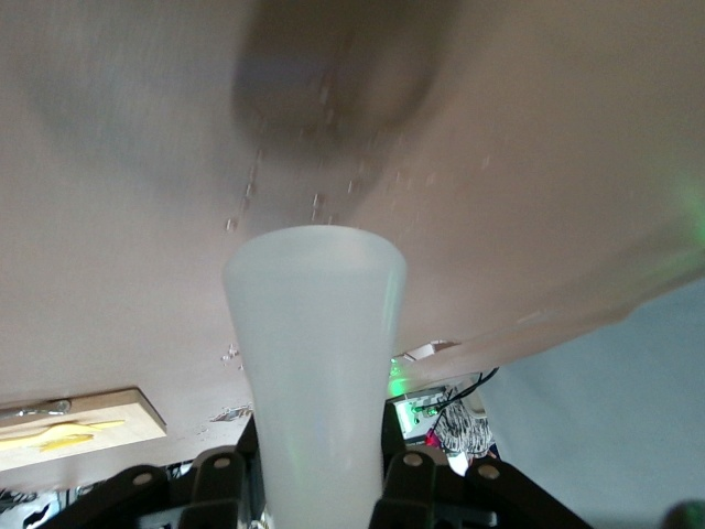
z offset the surface at column 659, row 61 from the surface at column 302, row 25 (mm) = 52
z offset the surface at column 130, row 319 from the surface at column 318, row 427 (mm) = 171
z offset the surface at column 369, row 216 from the surface at column 477, row 38 (mm) = 97
est. distance the surface at column 318, row 427 to the surface at column 302, row 25 (mm) = 119
distance from camera to the surface at column 665, row 360 (mm) = 1279
